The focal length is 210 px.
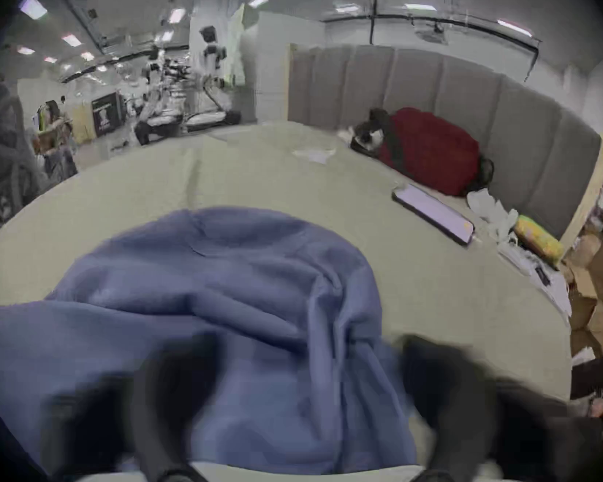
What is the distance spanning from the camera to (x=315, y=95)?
671mm

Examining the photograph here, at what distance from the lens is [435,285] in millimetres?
201

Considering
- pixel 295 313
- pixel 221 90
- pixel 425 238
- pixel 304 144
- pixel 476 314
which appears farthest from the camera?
pixel 221 90

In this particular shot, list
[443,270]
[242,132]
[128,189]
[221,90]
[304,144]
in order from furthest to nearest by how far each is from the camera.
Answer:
[221,90] → [242,132] → [304,144] → [128,189] → [443,270]

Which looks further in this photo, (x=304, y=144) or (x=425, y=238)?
(x=304, y=144)

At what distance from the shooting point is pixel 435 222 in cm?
29.0

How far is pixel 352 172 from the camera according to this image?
41.4 cm

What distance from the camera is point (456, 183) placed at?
1.212 feet

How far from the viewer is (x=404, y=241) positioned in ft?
0.839

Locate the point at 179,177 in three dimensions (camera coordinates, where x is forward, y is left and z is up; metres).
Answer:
(0.350, 0.238, 0.124)

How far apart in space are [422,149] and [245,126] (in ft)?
2.101

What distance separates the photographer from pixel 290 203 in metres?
0.297

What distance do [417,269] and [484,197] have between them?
316 mm

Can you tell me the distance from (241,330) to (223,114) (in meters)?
2.780

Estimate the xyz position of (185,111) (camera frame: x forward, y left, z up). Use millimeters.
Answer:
(2667, 1939, 2130)

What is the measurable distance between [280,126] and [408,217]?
652mm

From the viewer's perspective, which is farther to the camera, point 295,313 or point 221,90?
point 221,90

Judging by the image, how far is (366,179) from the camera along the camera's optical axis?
15.40 inches

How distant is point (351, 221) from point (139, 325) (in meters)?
0.261

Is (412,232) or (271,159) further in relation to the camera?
(271,159)

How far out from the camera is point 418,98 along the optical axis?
0.417m

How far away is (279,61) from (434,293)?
10.251 ft

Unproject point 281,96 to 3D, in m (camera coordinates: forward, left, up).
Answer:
(2.465, 0.292, 2.018)
